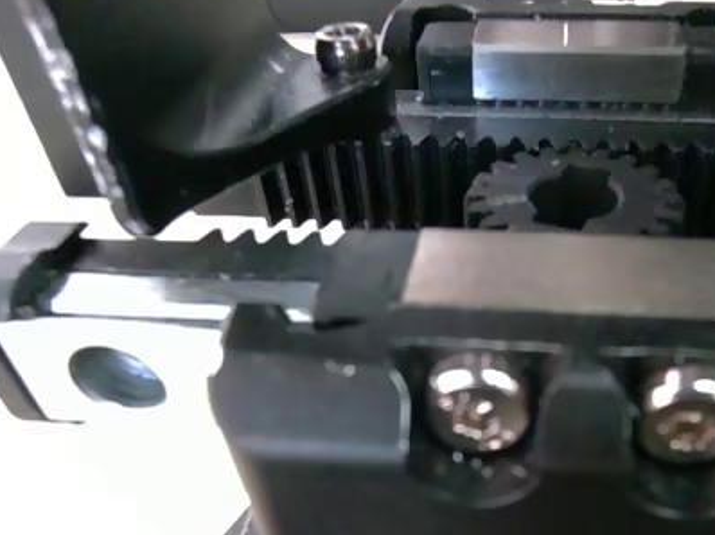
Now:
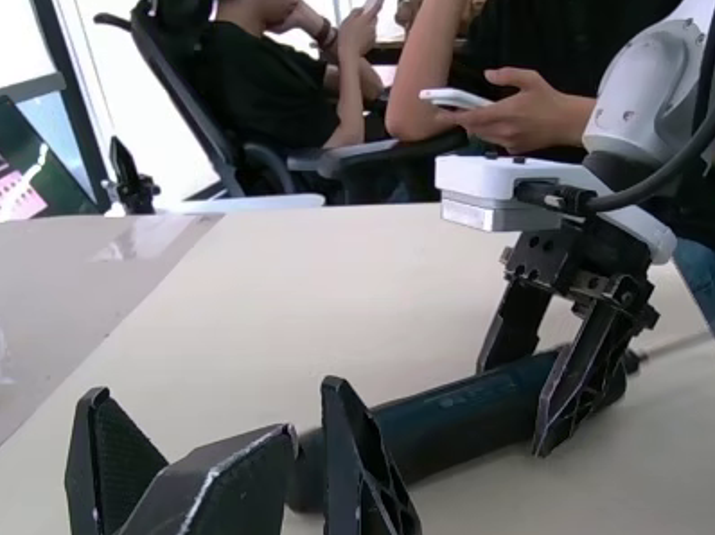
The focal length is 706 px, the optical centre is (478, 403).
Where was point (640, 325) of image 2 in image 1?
out of view
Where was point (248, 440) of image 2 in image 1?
moved
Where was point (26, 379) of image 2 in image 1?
out of view
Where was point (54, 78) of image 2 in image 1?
out of view
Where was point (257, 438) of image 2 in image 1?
moved
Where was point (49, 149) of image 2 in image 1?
out of view
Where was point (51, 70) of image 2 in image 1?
out of view
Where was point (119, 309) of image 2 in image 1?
out of view
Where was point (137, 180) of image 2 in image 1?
out of view
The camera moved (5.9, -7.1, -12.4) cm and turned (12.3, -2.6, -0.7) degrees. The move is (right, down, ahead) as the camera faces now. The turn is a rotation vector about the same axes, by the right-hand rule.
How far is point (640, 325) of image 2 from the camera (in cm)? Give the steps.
In image 1: out of view, so can't triangulate
Estimated depth ≈ 33.3 cm
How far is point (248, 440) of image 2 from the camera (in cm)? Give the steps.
In image 1: it moved, so can't triangulate
Estimated depth ≈ 8.6 cm
